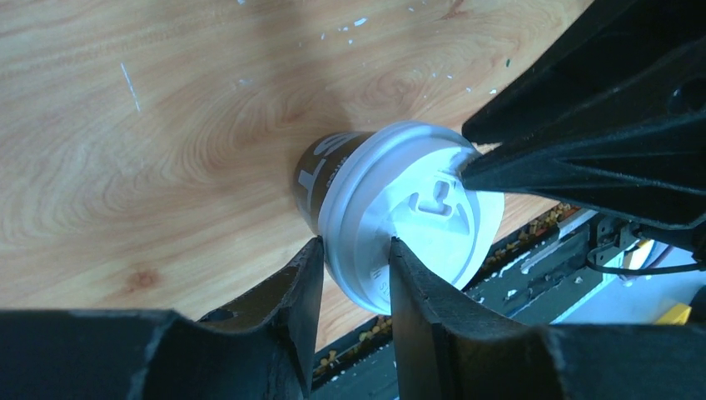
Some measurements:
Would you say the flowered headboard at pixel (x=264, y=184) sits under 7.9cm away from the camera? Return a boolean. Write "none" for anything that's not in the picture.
none
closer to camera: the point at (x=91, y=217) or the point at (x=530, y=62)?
point at (x=91, y=217)
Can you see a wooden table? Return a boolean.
True
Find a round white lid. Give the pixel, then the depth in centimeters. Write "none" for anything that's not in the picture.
(x=416, y=207), 14.2cm
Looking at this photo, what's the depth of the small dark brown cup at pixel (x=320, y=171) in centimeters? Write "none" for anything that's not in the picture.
18.4
